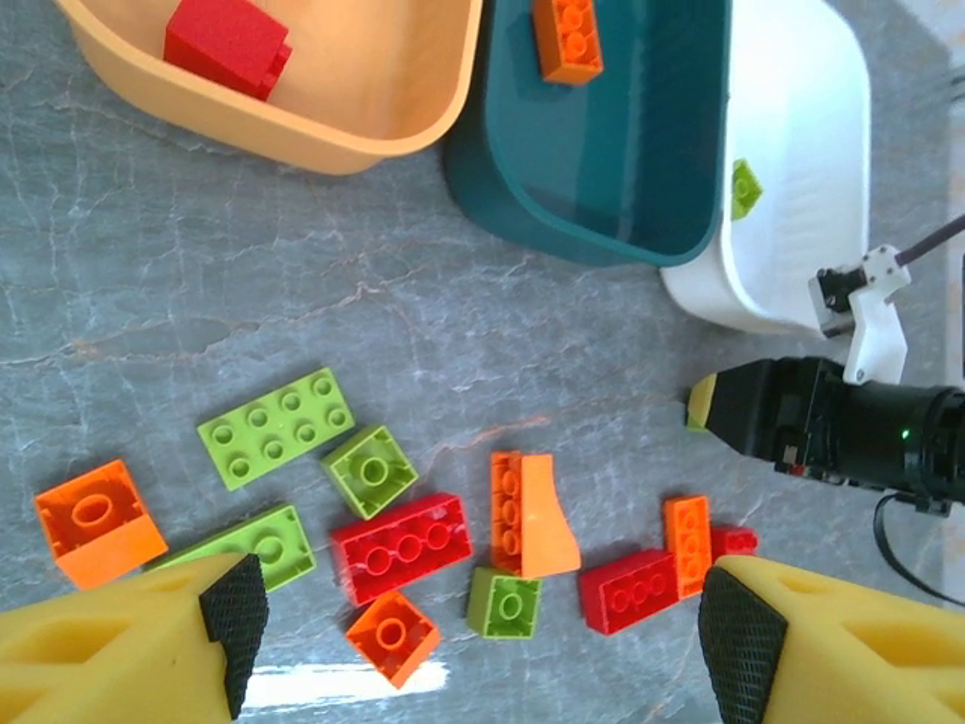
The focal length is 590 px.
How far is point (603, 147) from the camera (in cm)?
39.1
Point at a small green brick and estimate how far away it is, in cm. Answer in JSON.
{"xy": [290, 421], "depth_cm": 27.0}
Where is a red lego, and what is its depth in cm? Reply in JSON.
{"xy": [397, 549], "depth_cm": 27.7}
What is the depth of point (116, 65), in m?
0.206
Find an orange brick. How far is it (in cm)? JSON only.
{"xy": [98, 527], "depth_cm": 21.9}
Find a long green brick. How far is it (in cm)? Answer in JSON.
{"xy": [273, 536], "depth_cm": 26.0}
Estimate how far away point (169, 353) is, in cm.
25.4
